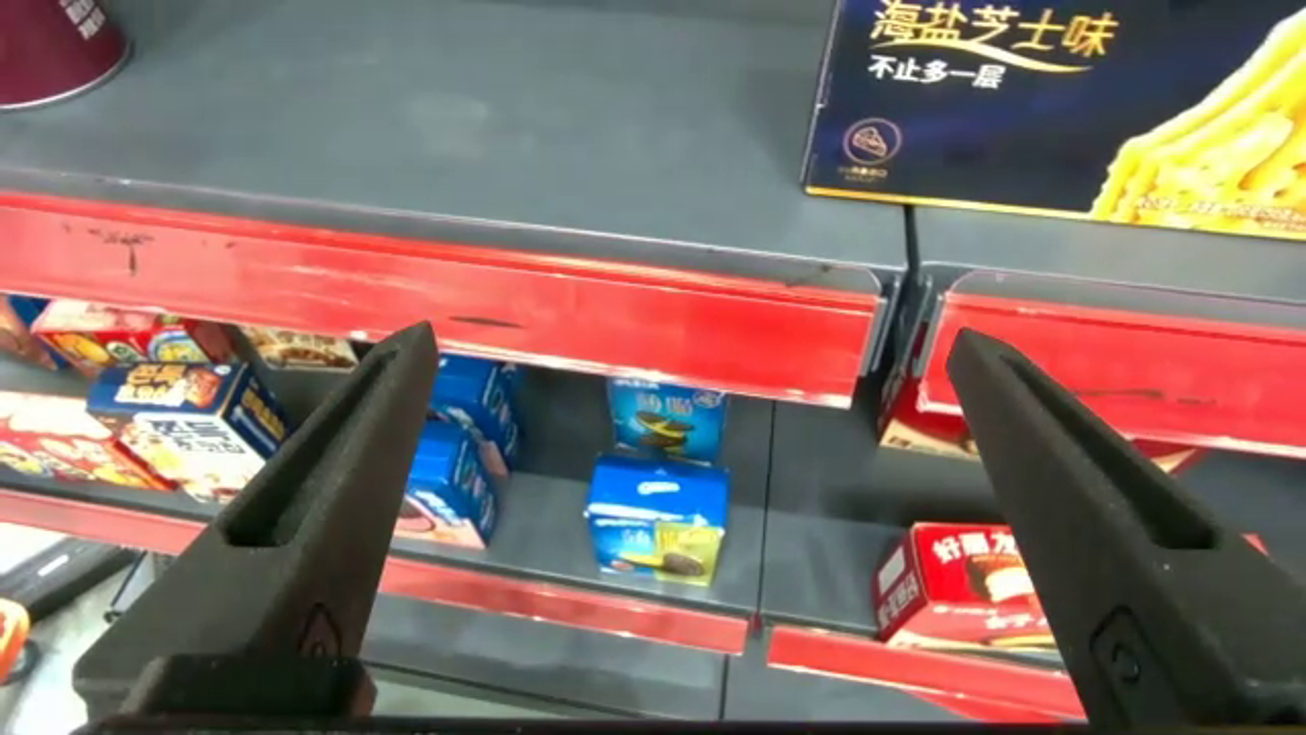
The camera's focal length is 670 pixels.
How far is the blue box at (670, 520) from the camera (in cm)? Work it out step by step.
Real size ≈ 9.8 cm
Opposite edges: (586, 508), (723, 529)
Size in the image = √((723 - 586)² + (529 - 508)²) = 139 px
Depth = focal length × real size / size in the image = 670 × 9.8 / 139 = 47.2 cm
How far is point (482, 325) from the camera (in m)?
0.233
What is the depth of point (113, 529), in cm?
64.9
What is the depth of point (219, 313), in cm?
25.0
